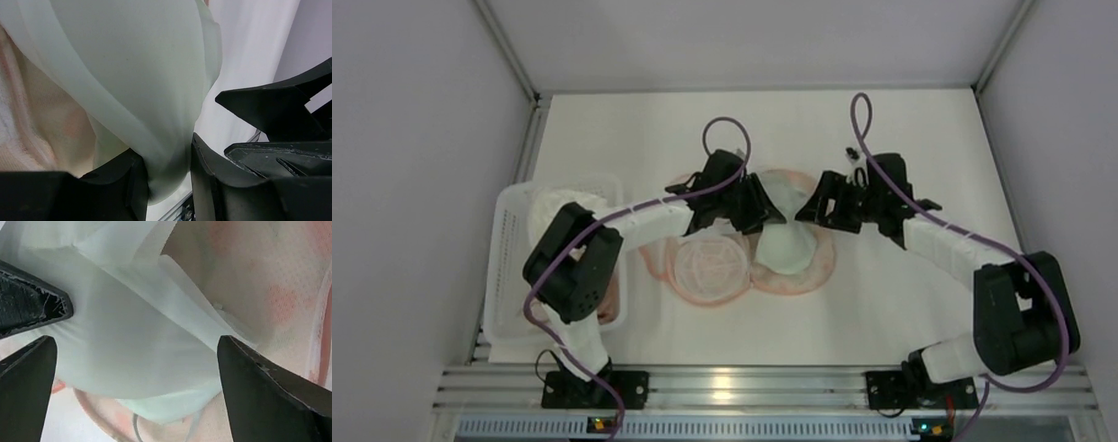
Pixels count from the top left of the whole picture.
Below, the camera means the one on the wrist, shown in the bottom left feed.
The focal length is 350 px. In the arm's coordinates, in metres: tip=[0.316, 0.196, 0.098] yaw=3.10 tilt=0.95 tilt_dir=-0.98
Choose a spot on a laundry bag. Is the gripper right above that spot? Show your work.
Laundry bag: pixel (289, 228)
Where the gripper would land: (168, 330)
Error right in the image ≈ 0.035 m
Error up in the image ≈ 0.048 m
Image right, in the arm's axes = (cos(yaw), sin(yaw)) = (cos(3.10), sin(3.10)) = (-0.999, 0.042)
Image up, in the arm's axes = (-sin(yaw), cos(yaw)) = (-0.042, -0.999)
Move = error right * image right + error up * image up = 0.035 * (-0.999, 0.042) + 0.048 * (-0.042, -0.999) = (-0.037, -0.046) m
Target = tip + move = (0.316, 0.196) + (-0.037, -0.046) = (0.279, 0.150) m
Length of the move = sqrt((-0.037)^2 + (-0.046)^2) = 0.059 m
Lined up (within 0.02 m)? 0.059 >= 0.02, so no
